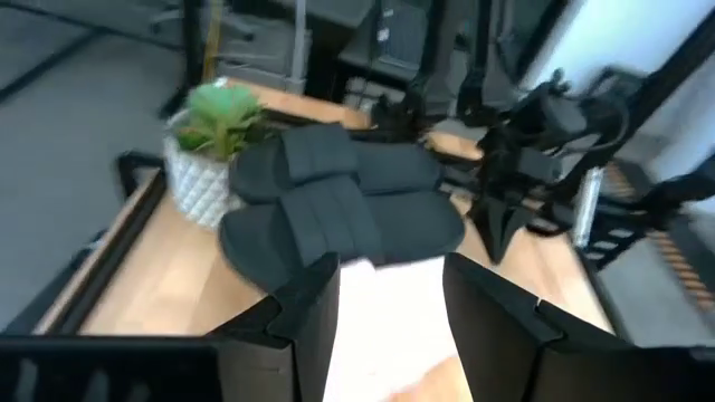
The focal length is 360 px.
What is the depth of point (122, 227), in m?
0.47
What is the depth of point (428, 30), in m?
0.58
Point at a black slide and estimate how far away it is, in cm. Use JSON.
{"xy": [314, 154], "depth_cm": 35.2}
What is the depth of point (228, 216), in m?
0.33
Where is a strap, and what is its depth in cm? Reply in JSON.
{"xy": [326, 210], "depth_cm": 30.9}
